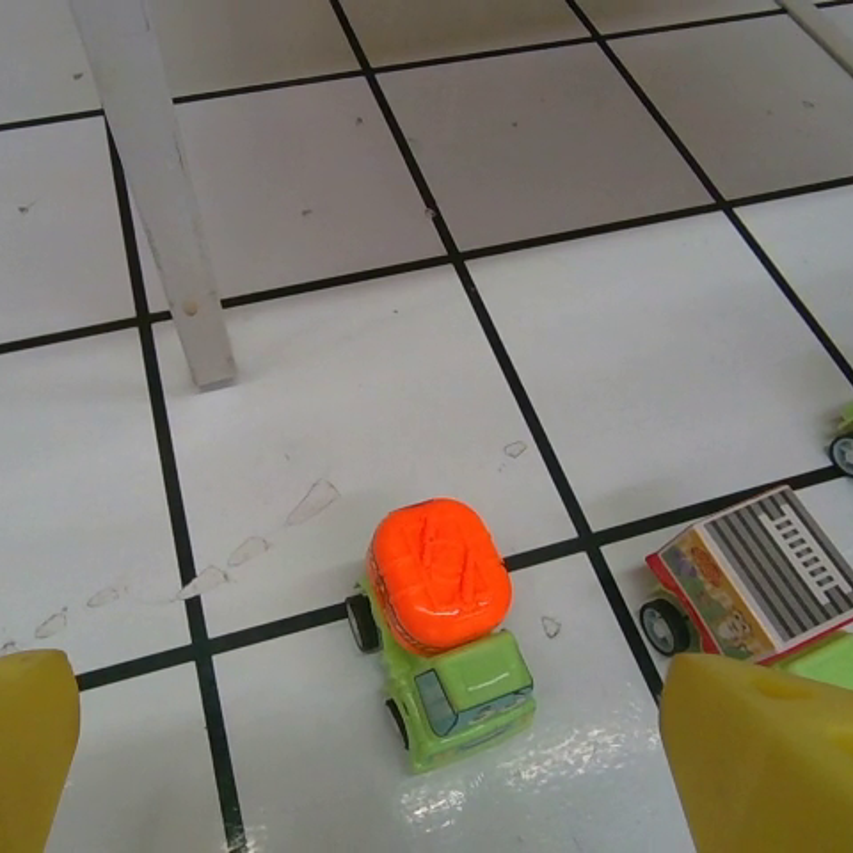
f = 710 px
1. If this image loads line by line from the top down, which of the white shelf leg at pixel (159, 180) or the orange-topped green vehicle at pixel (443, 622) appears on screen first?
the white shelf leg
2. In which direction, leftward or rightward from the camera, would a sideways sweep of the orange-topped green vehicle at pixel (443, 622) bring it into contact with the white shelf leg at pixel (159, 180)?
leftward
3. If this photo were printed on thin paper and viewed through the back against a light, would the orange-topped green vehicle at pixel (443, 622) appear to the right or left of the white shelf leg at pixel (159, 180)?
left
